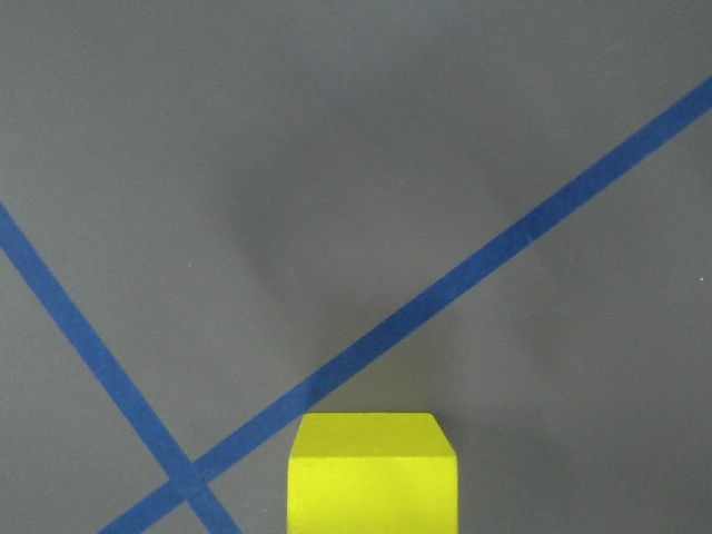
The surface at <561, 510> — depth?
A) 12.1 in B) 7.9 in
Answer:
B
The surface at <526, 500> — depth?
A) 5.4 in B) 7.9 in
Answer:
B
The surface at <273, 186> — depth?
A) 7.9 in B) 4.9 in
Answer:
A
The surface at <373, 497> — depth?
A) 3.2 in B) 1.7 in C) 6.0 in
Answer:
C
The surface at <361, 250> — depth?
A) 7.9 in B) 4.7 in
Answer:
A
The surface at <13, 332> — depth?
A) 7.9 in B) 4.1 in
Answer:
A
